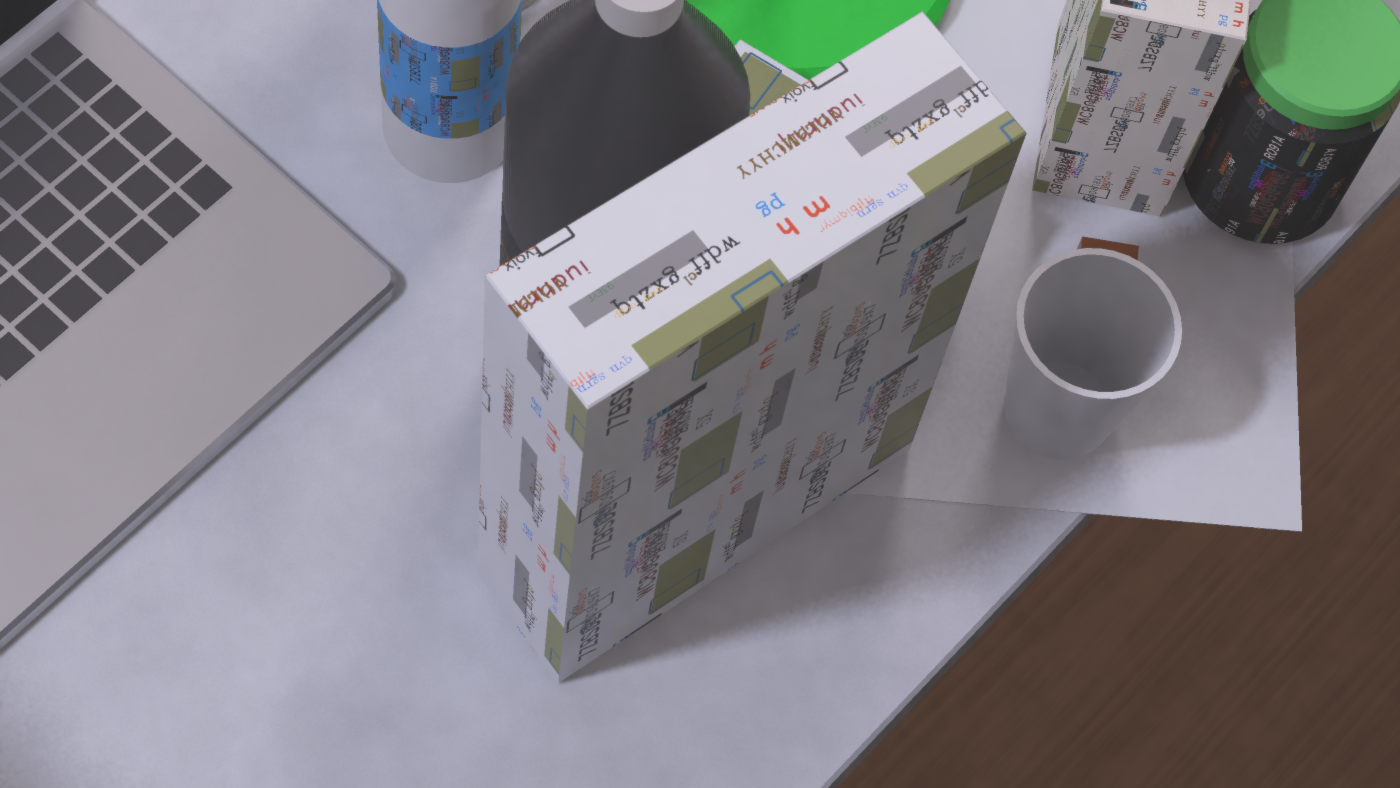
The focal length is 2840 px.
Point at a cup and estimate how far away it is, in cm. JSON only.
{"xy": [1089, 346], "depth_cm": 122.8}
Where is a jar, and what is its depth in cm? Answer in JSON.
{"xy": [1296, 117], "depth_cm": 118.4}
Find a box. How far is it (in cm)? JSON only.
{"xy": [1133, 96], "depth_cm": 119.6}
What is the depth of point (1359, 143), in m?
1.199
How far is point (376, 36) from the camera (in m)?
1.289
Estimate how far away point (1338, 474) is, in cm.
203.0
